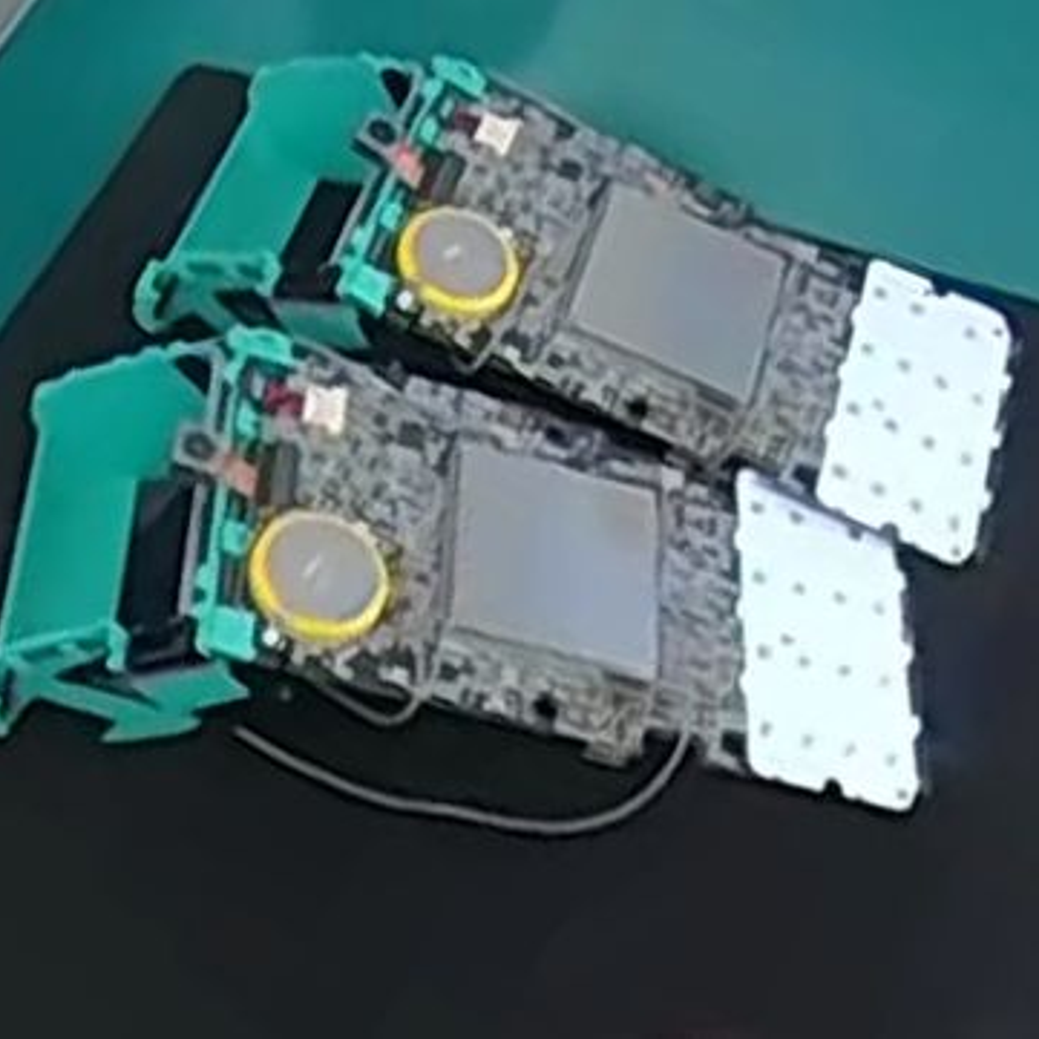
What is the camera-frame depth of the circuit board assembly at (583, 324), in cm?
42.2
